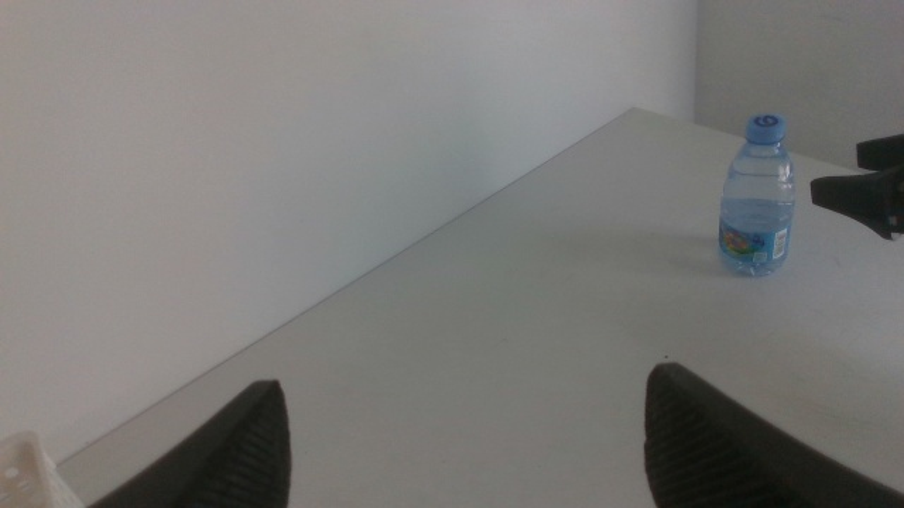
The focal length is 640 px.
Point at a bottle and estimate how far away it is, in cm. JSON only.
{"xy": [757, 196], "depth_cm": 58.9}
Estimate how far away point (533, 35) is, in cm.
77.7
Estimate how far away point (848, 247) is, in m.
0.64
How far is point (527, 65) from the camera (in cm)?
79.1
